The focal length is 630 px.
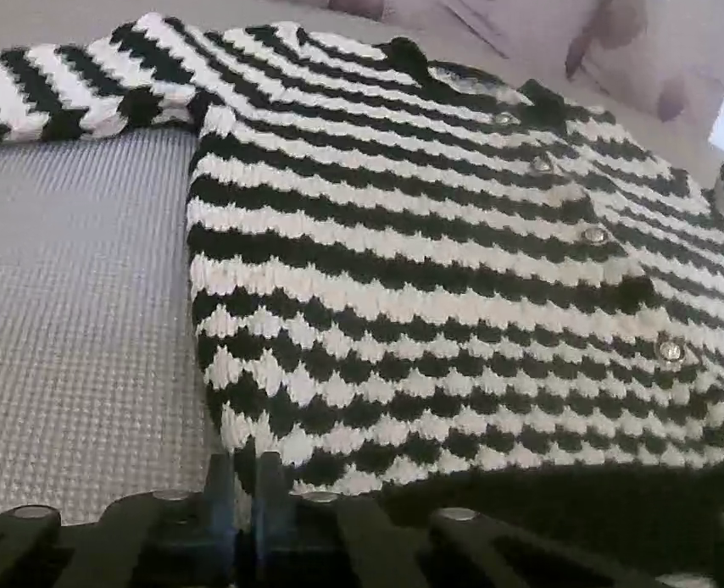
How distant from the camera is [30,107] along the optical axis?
0.311 m

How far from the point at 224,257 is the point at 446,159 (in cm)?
19.7

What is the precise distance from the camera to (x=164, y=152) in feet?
1.068

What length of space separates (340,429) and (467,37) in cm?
60.1

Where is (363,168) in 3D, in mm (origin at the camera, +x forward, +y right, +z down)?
(365, 2, -73)

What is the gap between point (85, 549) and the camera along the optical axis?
77 millimetres

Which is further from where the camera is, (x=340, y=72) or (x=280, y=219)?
(x=340, y=72)

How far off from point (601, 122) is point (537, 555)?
55.4 cm

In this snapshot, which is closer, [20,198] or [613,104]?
[20,198]

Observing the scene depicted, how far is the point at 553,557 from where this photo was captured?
86 millimetres

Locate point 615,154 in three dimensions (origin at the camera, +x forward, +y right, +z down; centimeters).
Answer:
(52.7, 22.9, -12.4)

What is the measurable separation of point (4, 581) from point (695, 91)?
3.101ft

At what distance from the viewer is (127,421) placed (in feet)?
0.662

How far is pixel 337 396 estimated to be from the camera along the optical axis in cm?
22.9

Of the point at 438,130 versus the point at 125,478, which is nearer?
the point at 125,478

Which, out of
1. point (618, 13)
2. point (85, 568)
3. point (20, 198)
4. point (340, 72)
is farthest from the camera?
point (618, 13)

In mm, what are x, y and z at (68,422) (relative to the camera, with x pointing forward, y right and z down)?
(193, -97, 43)

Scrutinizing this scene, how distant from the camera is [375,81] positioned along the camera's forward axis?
19.08 inches

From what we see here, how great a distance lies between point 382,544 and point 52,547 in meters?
0.049

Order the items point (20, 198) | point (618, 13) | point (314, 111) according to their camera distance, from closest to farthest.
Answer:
1. point (20, 198)
2. point (314, 111)
3. point (618, 13)

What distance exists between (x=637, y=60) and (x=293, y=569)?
80.5cm

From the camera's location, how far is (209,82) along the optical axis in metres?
0.382

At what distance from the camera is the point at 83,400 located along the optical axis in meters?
0.203
